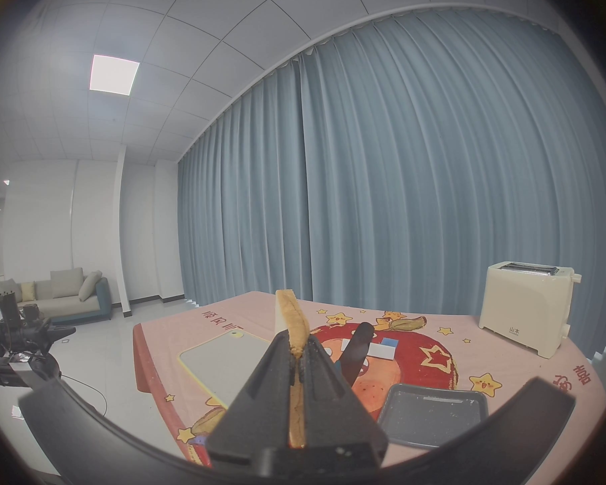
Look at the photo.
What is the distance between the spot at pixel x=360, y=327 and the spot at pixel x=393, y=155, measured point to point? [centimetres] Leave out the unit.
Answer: 98.5
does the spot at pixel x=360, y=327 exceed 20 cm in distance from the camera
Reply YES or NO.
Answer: YES
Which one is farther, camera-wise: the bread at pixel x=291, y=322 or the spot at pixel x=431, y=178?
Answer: spot at pixel x=431, y=178
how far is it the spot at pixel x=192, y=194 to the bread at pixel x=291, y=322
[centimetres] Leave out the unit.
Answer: 311.3
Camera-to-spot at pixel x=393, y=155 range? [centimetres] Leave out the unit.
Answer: 89.5
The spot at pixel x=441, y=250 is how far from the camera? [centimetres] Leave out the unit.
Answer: 78.4
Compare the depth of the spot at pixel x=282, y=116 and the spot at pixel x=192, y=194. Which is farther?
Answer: spot at pixel x=192, y=194
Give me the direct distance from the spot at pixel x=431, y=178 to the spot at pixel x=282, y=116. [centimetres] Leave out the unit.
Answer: 131.7
